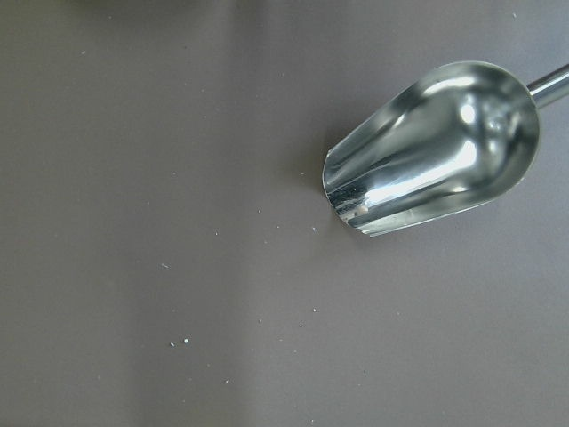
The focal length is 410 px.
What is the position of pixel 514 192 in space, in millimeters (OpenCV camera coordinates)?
(175, -15, 315)

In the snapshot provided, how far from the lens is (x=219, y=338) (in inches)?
12.53

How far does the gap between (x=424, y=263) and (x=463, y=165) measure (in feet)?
0.27

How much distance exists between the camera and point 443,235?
0.32 metres

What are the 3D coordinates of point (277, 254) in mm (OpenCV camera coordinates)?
(-6, 33, 317)

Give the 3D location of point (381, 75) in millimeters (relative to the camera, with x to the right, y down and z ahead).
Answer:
(73, -105, 314)

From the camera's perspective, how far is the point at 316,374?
31.9cm

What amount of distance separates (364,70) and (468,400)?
0.27 m

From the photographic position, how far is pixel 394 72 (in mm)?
314

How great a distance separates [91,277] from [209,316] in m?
0.10

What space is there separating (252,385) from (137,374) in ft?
0.30

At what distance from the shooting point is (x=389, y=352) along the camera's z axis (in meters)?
0.32

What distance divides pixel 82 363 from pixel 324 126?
26.2 centimetres

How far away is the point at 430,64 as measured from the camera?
314 millimetres

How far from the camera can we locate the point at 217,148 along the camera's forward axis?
1.036ft

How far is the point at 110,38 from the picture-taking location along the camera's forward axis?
315mm

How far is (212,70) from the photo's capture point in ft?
1.03

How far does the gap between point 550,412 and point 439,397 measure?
0.09 meters
